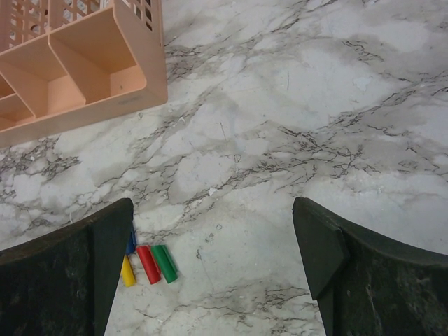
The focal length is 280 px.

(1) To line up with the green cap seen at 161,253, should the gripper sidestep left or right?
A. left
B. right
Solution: A
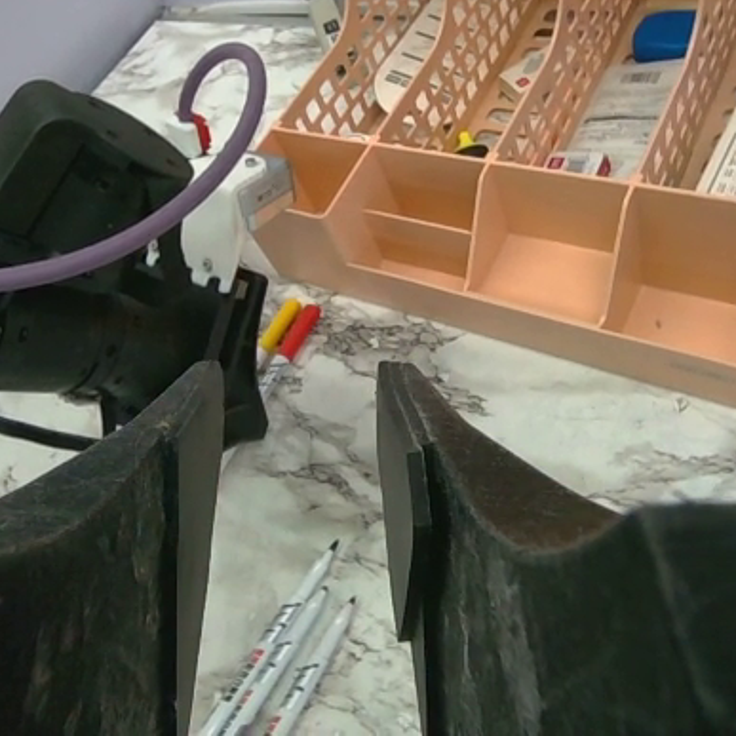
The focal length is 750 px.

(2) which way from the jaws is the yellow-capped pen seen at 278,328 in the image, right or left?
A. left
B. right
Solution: A
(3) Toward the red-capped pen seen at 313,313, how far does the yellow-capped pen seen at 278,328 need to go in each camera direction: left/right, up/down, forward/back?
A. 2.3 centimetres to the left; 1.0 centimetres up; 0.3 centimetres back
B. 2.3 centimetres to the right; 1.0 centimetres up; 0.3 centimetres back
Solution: B
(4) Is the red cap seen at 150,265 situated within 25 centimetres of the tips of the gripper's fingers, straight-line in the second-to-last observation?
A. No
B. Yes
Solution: B
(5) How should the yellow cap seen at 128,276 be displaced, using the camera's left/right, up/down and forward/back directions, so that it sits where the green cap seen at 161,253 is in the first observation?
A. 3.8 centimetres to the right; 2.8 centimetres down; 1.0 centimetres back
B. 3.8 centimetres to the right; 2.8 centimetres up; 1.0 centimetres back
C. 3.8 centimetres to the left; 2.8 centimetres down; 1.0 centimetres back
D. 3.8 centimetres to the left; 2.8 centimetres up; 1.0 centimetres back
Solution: B
